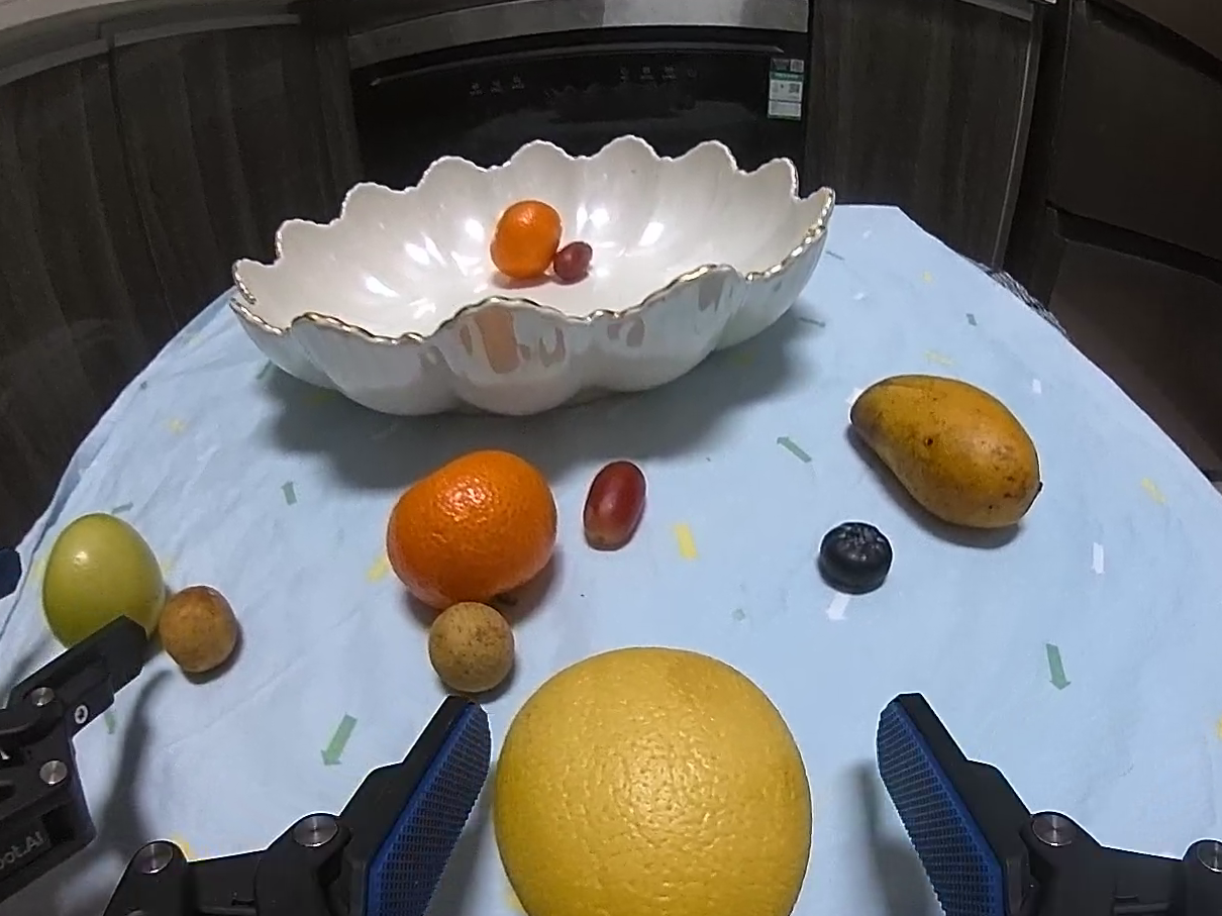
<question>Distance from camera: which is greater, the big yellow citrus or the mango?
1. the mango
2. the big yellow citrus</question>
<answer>1.</answer>
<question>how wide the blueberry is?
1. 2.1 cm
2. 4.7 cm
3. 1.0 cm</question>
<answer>1.</answer>
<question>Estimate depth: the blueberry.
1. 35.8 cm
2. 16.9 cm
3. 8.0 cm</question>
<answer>2.</answer>
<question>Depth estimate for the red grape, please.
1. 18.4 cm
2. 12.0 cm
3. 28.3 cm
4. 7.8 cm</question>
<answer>1.</answer>
